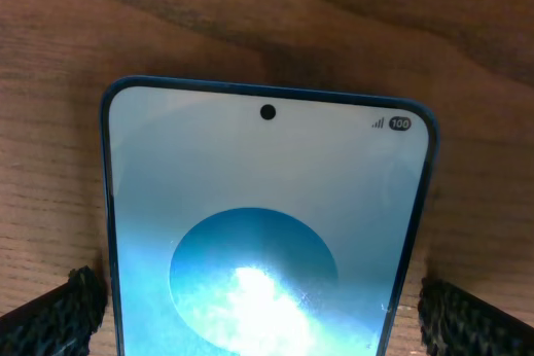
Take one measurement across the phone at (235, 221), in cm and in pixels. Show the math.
Real size ≈ 7.7 cm
Edges: (108, 221), (418, 221)
Size in pixels = 418 − 108 = 310 px
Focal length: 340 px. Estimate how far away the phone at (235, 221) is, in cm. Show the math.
Distance from the camera = focal length × real size / size in pixels = 340 × 7.7 / 310 = 8.4 cm
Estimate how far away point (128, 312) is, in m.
0.093
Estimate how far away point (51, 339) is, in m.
0.065
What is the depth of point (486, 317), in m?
0.070
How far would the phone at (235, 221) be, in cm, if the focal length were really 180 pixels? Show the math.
Distance from the camera = focal length × real size / size in pixels = 180 × 7.7 / 310 = 4.5 cm
